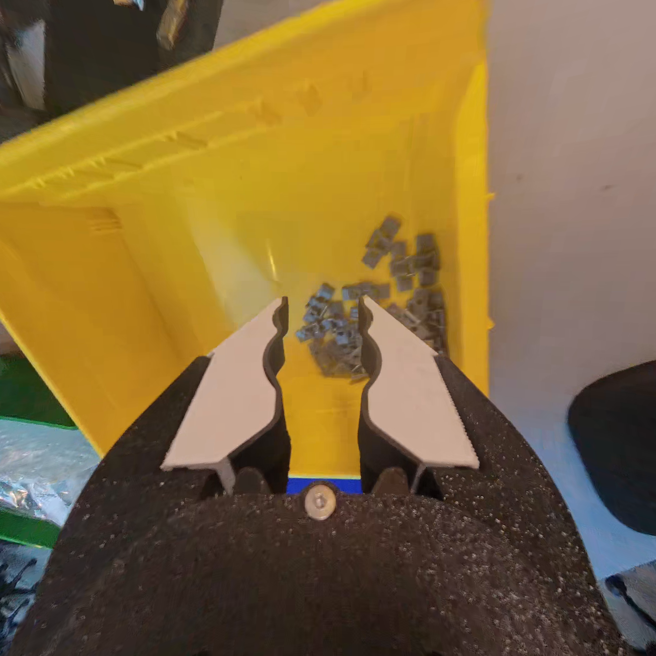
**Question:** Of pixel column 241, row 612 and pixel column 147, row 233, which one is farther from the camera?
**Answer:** Pixel column 147, row 233

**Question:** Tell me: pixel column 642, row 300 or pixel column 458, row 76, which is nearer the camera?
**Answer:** Pixel column 458, row 76

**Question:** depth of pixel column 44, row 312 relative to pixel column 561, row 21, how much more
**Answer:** 4.2 cm

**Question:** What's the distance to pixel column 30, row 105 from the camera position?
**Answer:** 21.7 cm

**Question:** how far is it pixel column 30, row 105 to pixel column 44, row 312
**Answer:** 17.2 cm

